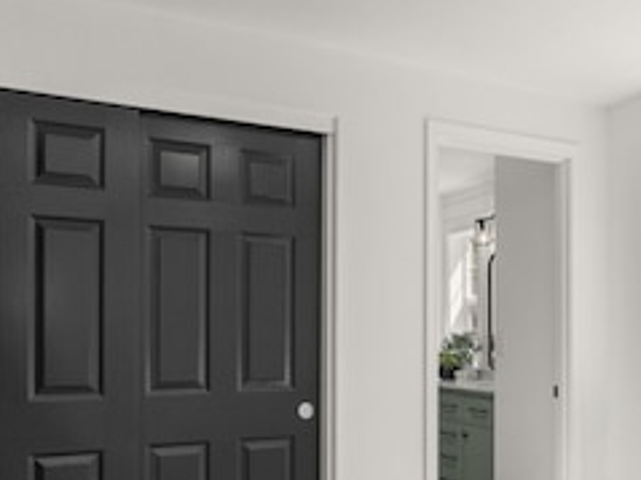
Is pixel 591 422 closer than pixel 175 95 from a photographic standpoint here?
No

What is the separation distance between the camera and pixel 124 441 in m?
2.99

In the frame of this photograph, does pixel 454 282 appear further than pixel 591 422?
Yes

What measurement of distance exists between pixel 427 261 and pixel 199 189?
98 centimetres

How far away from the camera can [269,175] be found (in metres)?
3.34

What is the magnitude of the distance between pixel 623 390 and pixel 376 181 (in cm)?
163

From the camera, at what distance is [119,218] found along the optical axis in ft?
10.1

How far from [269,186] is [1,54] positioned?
99 cm

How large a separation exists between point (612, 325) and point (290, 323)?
5.49 feet

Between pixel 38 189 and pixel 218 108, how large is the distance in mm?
704

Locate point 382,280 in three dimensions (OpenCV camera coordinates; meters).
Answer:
(0.28, 0.18, 3.40)

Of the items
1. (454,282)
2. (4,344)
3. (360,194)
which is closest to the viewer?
(4,344)

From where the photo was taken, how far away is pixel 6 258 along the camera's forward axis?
9.59 feet

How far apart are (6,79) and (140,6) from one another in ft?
1.75

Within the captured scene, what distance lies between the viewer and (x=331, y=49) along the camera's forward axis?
343cm

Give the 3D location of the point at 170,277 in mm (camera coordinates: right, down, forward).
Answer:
(-539, 156, 3143)

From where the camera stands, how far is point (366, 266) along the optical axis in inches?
133

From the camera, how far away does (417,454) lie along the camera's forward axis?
3378 mm

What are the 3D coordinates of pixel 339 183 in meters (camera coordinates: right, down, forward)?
(0.10, -0.22, 3.37)

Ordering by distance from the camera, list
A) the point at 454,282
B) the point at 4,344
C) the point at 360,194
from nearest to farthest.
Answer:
the point at 4,344
the point at 360,194
the point at 454,282

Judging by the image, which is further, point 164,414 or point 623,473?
point 623,473

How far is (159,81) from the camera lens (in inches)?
125

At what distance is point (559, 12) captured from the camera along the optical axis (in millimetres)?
2933
